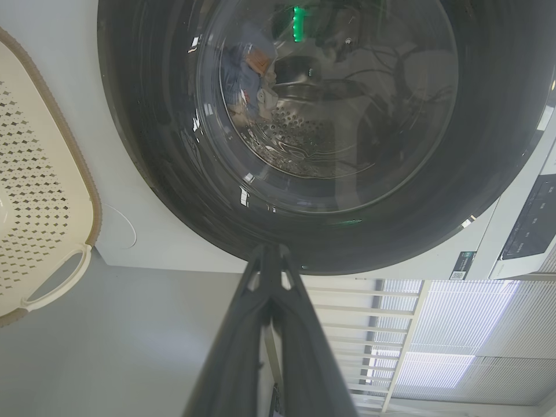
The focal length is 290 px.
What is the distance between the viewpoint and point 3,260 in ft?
1.179

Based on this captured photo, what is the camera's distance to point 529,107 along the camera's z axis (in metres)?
0.245

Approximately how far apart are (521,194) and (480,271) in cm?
13.9

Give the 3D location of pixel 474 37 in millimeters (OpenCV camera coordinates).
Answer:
(182, -158, 251)

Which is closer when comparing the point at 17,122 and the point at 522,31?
the point at 522,31

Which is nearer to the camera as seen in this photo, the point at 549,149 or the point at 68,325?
the point at 549,149

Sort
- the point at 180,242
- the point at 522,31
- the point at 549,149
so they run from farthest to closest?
the point at 180,242 > the point at 549,149 > the point at 522,31

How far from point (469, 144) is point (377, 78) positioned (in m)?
0.122

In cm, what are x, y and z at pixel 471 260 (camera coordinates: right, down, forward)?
(28.3, 7.7, 41.2)

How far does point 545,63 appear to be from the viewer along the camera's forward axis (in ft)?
0.719

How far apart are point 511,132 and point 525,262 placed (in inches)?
9.72

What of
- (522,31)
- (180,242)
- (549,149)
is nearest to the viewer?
(522,31)

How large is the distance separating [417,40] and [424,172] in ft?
0.467

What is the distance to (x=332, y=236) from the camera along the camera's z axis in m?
0.385

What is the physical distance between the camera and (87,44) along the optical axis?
310 millimetres

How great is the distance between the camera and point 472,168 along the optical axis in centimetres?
30.3

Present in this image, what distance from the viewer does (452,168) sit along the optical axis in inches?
12.41

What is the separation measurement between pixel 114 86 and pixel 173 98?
63 mm

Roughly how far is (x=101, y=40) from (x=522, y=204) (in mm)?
514

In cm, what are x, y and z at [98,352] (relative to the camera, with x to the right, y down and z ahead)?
(-35.4, 28.4, 55.6)

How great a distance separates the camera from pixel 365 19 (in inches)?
10.94

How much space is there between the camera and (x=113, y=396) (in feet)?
1.946

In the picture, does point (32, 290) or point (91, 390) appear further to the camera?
point (91, 390)
